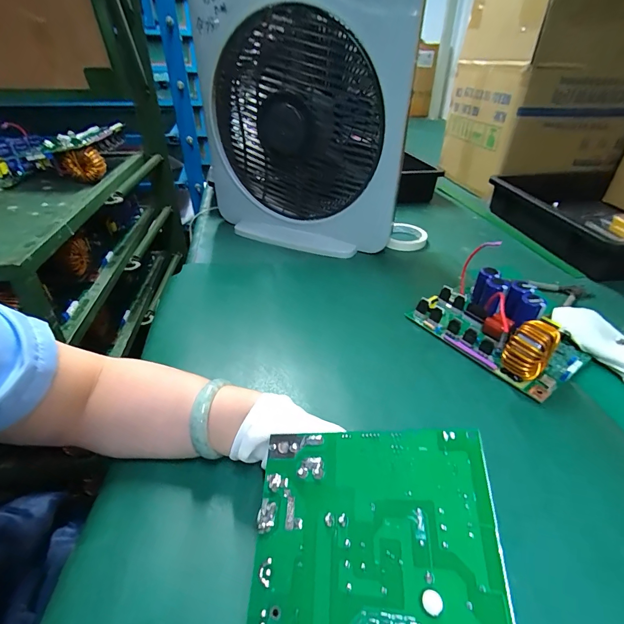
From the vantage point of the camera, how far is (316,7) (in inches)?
18.78

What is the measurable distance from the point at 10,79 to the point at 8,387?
697mm

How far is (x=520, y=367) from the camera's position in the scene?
40.6 cm

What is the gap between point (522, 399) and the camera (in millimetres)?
406

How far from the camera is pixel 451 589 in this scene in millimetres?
186

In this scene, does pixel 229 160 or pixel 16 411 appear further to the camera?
pixel 229 160

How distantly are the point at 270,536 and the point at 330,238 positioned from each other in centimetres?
53.2

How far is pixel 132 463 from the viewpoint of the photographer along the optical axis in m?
0.34

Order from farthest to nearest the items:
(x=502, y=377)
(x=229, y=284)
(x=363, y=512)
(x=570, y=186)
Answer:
(x=570, y=186), (x=229, y=284), (x=502, y=377), (x=363, y=512)

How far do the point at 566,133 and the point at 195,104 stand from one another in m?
0.83

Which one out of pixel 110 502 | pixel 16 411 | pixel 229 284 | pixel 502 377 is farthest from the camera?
pixel 229 284

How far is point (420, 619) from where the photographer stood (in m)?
0.18

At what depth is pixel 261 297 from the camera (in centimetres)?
57.2

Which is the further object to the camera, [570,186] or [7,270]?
[570,186]

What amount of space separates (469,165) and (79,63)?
2.905 ft

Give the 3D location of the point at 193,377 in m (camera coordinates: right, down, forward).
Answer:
(-0.111, 0.062, 0.344)

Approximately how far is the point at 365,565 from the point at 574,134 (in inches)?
39.32

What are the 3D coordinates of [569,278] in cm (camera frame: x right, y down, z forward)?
(45.3, -6.0, 64.3)

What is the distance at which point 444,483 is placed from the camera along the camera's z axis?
21.2 centimetres

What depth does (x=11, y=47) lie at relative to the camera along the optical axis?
0.64 meters

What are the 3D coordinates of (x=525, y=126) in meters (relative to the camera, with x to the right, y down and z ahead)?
(0.464, -0.402, 0.792)

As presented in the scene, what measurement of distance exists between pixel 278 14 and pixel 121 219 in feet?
1.50

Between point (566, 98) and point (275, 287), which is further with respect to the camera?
point (566, 98)
